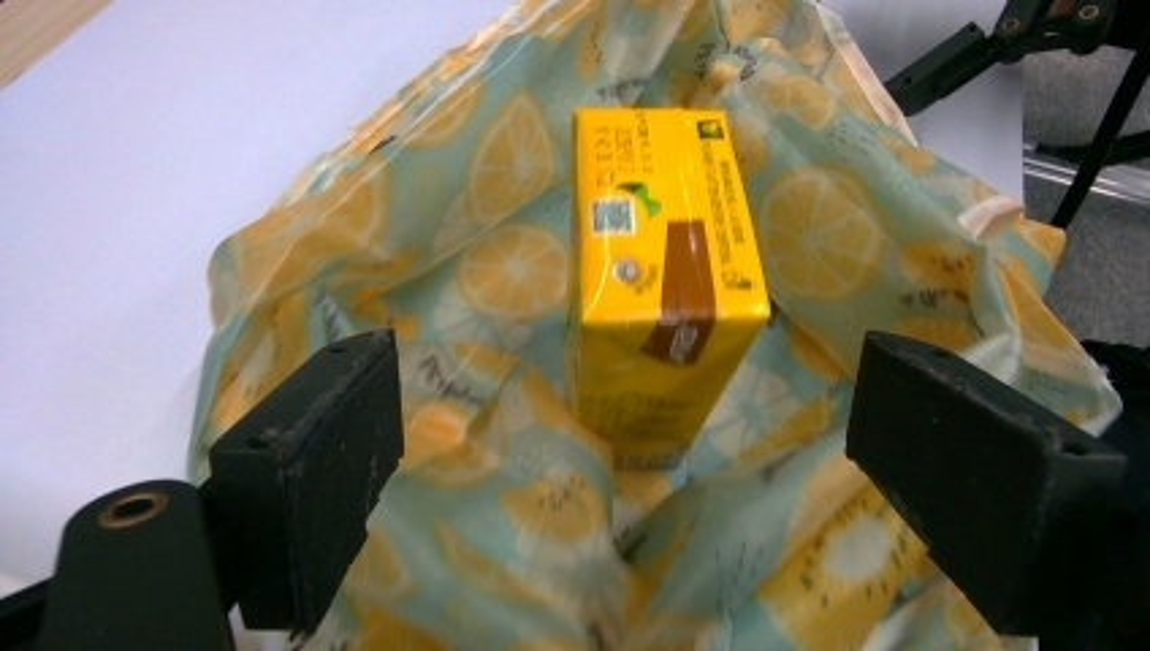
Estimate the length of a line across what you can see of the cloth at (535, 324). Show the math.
Actual size: about 23.0 cm
Edges: (218, 324), (1059, 324)
Apparent size = 1059 - 218 = 841 px
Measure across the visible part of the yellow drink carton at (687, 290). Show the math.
Actual size: about 4.0 cm
Edges: (573, 285), (766, 294)
Apparent size = sqrt((766 - 573)^2 + (294 - 285)^2) = 193 px
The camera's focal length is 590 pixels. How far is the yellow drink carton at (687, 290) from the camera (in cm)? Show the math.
Distance from the camera = focal length * actual size / apparent size = 590 * 4.0 / 193 = 12.2 cm
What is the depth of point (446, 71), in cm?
29.7
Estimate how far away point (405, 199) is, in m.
0.17
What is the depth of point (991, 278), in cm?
15.5
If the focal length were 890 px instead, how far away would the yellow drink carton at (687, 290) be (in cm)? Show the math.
Distance from the camera = focal length * actual size / apparent size = 890 * 4.0 / 193 = 18.4 cm
